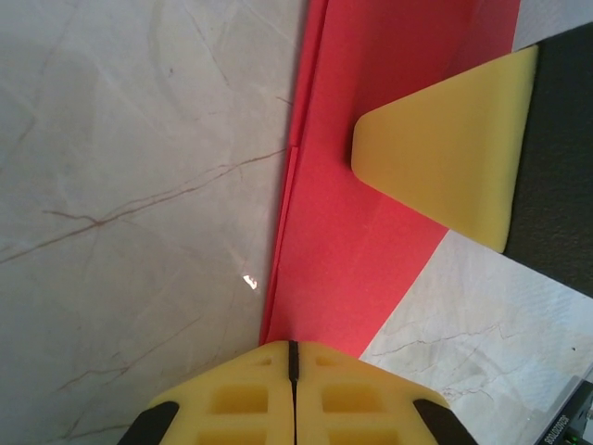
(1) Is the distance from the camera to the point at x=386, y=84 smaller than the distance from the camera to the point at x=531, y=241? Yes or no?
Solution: no
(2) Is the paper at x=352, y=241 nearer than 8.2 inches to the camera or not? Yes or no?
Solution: yes
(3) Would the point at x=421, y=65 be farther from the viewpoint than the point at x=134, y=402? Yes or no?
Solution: yes
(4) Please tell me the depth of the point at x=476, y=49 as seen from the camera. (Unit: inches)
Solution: 4.7
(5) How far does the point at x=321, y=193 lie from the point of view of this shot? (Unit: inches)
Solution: 3.5
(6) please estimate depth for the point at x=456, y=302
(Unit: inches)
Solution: 5.9
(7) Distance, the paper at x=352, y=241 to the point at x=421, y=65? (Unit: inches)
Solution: 2.1
